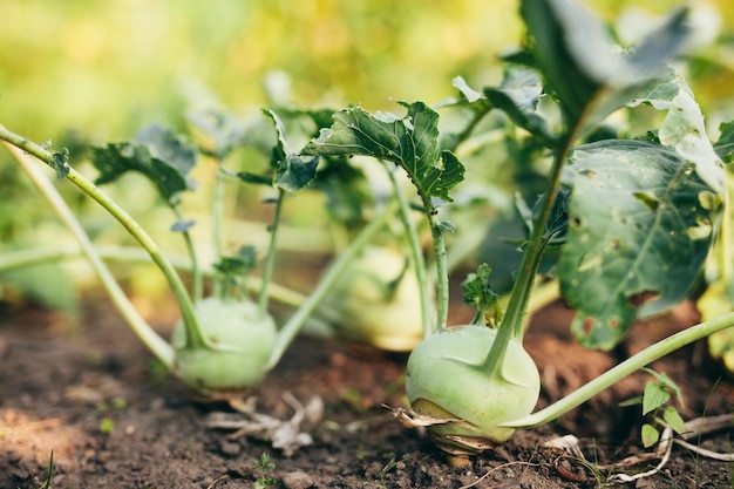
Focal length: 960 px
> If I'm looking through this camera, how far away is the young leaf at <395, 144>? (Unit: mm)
588 mm.
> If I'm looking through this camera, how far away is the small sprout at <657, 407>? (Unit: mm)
604 mm.
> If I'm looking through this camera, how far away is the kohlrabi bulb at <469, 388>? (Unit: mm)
565 mm.
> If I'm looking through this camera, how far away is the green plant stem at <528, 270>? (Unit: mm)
533 mm.
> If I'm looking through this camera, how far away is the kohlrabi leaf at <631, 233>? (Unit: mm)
533 mm.
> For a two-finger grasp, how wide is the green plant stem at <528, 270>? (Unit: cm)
0.9 cm.
